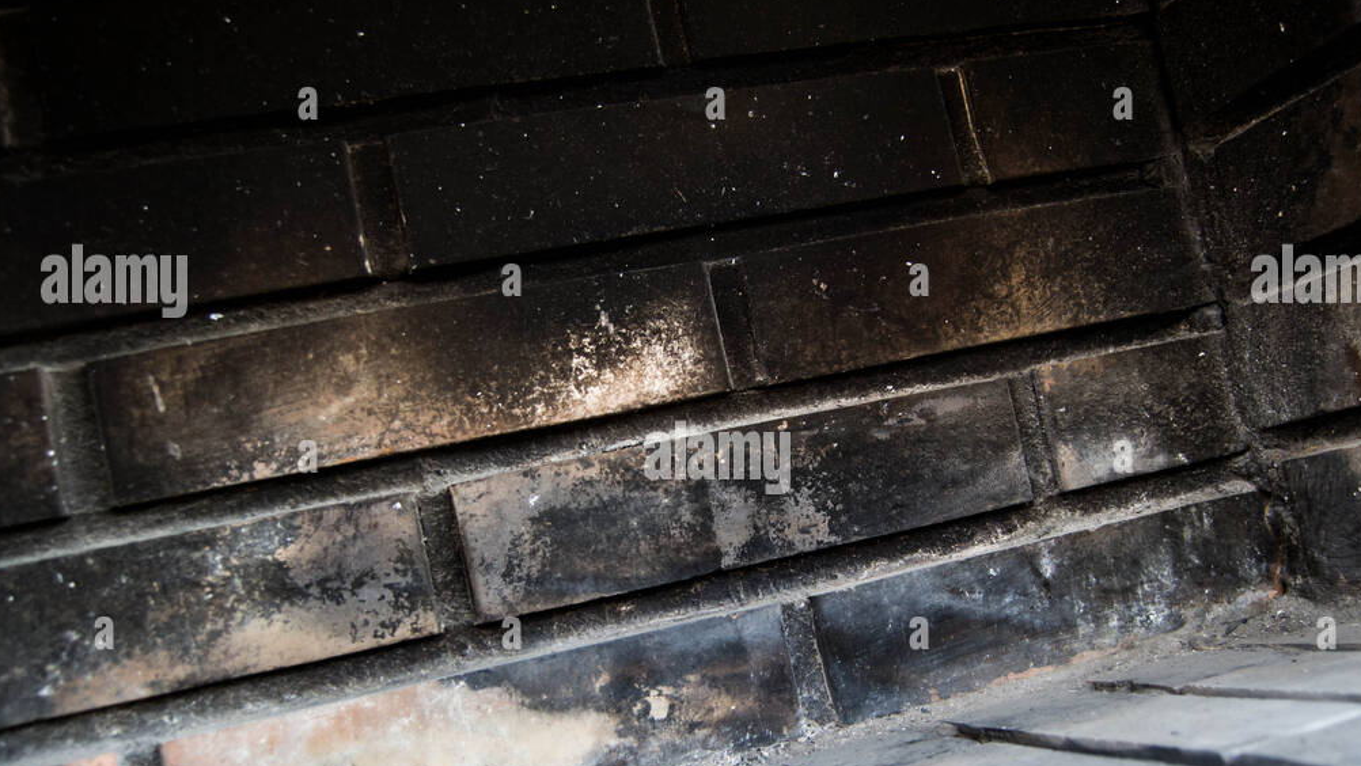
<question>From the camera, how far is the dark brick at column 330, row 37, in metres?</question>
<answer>~0.376 meters</answer>
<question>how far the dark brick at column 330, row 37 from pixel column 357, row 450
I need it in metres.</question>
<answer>~0.140 meters</answer>
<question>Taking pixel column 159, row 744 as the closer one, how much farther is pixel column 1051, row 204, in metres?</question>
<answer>~0.065 meters</answer>
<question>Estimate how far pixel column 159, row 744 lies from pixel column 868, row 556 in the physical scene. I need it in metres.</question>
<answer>~0.242 meters</answer>
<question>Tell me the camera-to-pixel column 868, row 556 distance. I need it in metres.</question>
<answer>~0.401 meters</answer>
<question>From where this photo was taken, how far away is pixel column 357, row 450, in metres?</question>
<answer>~0.369 meters</answer>
